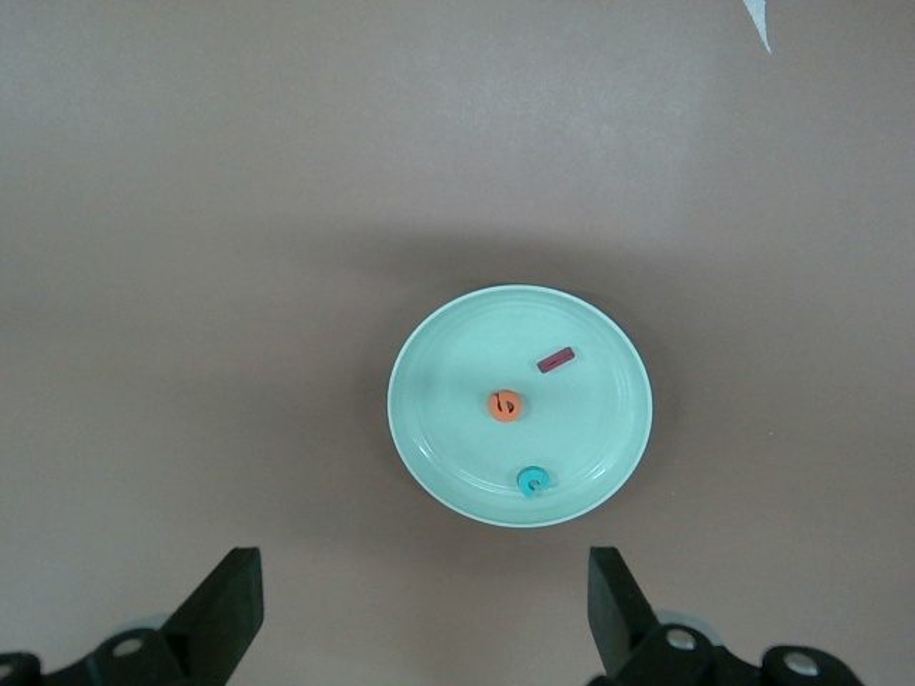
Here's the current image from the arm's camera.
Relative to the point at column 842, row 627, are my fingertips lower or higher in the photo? Higher.
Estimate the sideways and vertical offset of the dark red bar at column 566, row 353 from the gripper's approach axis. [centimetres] Right by 9 cm, then up by 4 cm.
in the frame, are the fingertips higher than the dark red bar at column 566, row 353 No.
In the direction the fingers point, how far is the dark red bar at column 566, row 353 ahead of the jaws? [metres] Roughly 0.25 m.
